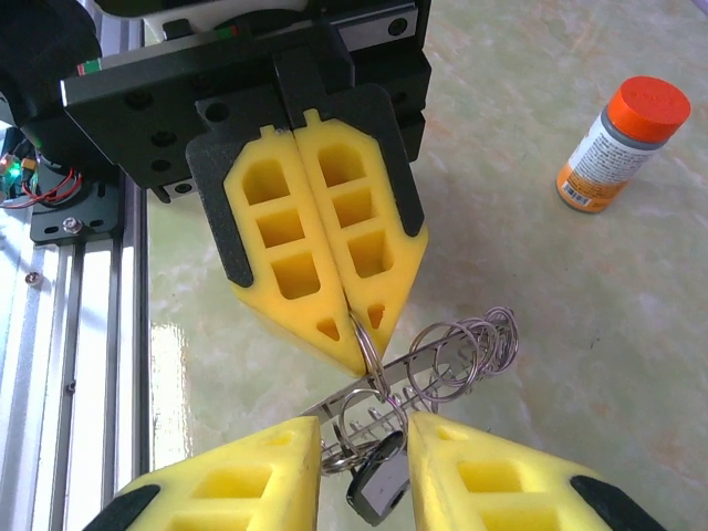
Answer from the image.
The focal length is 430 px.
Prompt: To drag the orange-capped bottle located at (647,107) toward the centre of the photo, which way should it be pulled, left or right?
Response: Left.

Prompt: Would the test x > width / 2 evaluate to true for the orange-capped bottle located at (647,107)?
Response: Yes.

